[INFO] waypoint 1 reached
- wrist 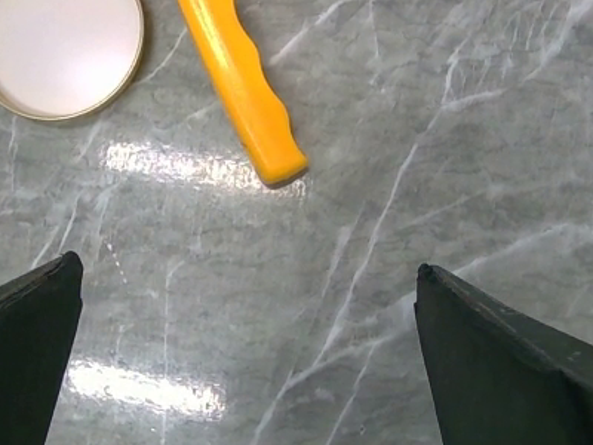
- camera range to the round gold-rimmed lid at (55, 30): 27.3 cm.
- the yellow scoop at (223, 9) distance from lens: 24.4 cm.
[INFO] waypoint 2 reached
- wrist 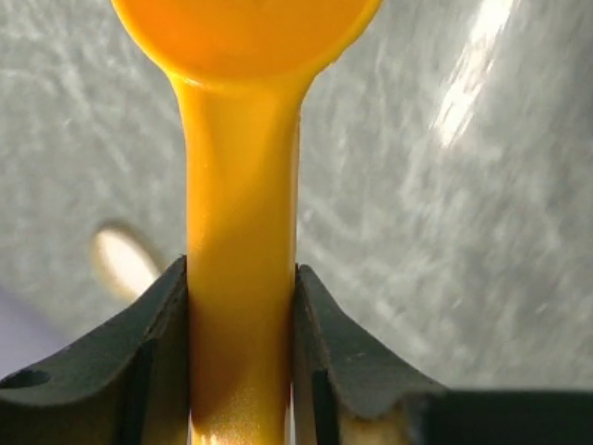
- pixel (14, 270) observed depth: 65.5 cm.
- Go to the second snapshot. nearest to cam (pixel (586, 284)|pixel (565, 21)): Pixel (565, 21).
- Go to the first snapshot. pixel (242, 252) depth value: 27.1 cm.
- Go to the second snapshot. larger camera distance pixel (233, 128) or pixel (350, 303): Pixel (350, 303).
